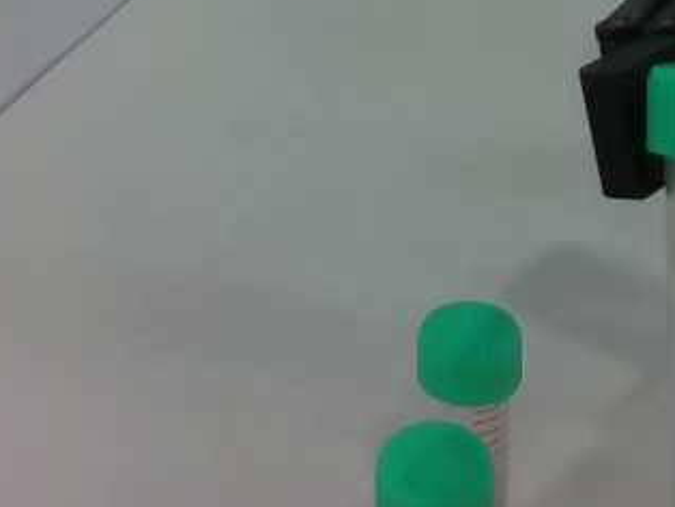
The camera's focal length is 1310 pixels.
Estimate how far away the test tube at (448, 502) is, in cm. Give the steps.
Real size ≈ 1.9 cm
Endpoints: (377, 502), (491, 502)
Size in pixels = 491 - 377 = 114 px
Distance = focal length · real size / size in pixels = 1310 · 1.9 / 114 = 21.8 cm
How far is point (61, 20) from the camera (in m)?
0.607
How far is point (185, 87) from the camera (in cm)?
59.3
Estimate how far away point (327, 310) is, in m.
0.454
